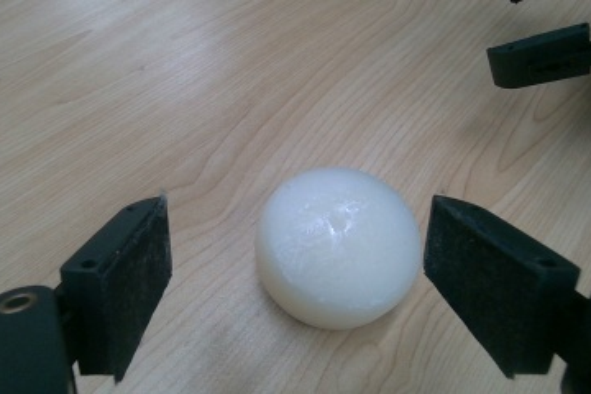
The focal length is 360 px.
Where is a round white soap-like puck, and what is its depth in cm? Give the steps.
Location: (339, 245)
Opposite edges: (338, 168), (338, 329)
Size in pixels = 329 - 168 = 161 px
True size: about 6.4 cm
Depth = focal length * true size / size in pixels = 360 * 6.4 / 161 = 14.3 cm
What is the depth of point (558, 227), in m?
0.17
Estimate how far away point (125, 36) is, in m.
0.26
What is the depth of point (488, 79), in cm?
22.9
